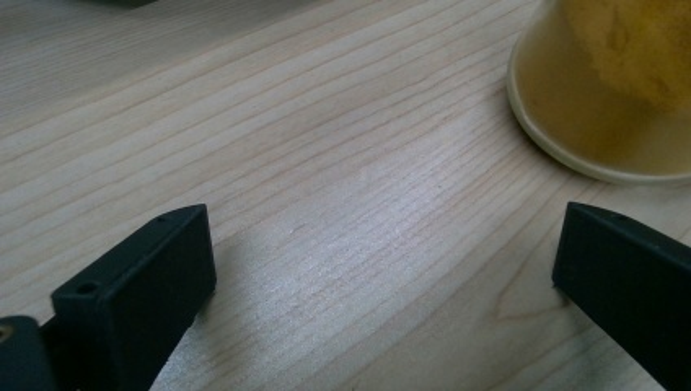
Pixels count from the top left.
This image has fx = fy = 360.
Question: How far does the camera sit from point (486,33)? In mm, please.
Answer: 164

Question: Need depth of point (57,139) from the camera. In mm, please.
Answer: 136

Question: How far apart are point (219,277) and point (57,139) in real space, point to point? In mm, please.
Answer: 89

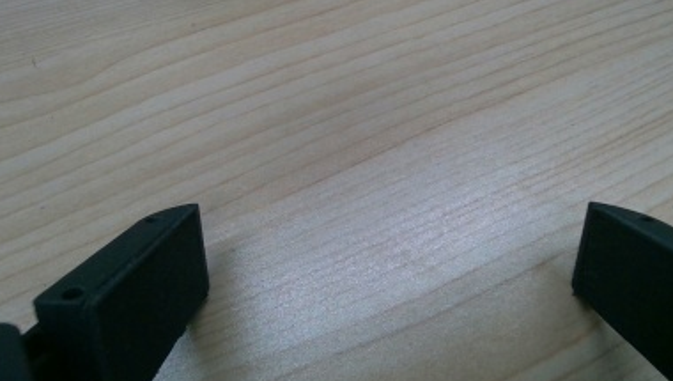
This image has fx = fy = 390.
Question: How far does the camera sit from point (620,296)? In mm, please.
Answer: 74

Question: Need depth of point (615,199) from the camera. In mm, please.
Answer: 124

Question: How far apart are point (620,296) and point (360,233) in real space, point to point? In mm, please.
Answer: 69

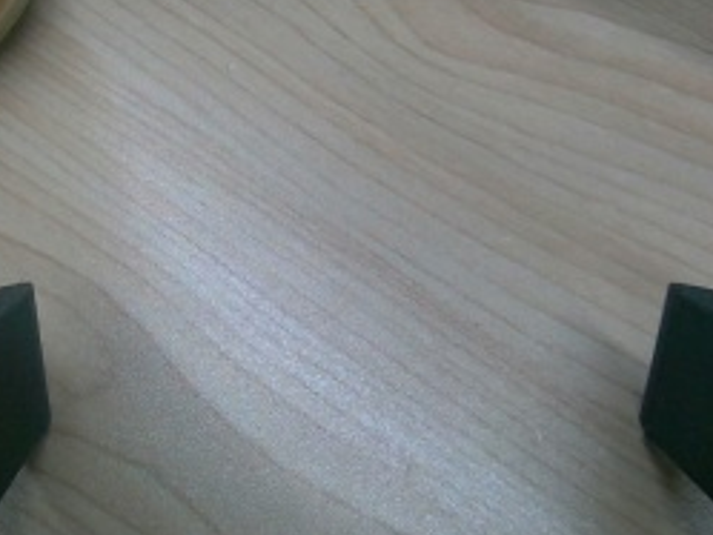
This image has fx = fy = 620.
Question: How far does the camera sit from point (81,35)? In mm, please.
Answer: 113

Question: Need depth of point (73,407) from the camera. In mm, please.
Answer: 82

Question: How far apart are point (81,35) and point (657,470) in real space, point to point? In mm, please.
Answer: 119

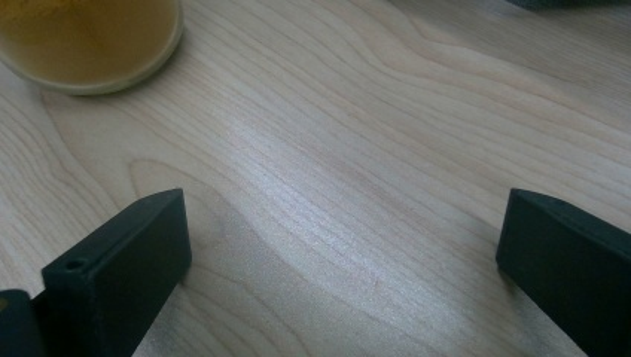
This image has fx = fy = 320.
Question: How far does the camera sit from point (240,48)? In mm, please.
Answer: 121

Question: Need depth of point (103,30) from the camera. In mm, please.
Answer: 92

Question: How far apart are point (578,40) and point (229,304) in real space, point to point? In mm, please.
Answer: 154

